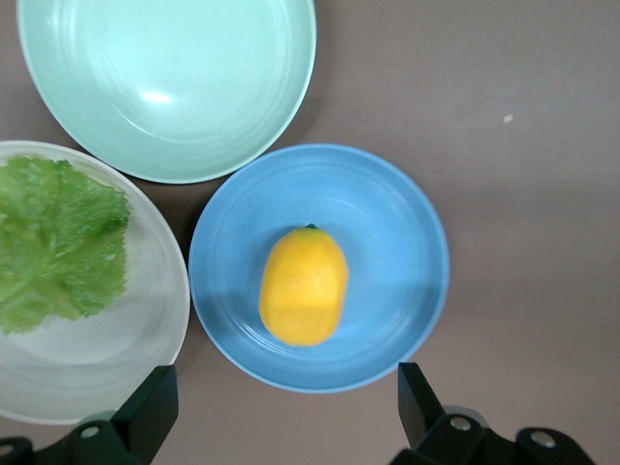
How wide does the hand have to open to take the lemon in m? Answer in JSON.
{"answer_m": 0.058}
What is the longest dimension of the lemon in m? Answer in JSON.
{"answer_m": 0.086}
Work out how far the lettuce at 63,220 is from the lemon at 306,270. [m] Answer in JSON.
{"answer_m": 0.173}
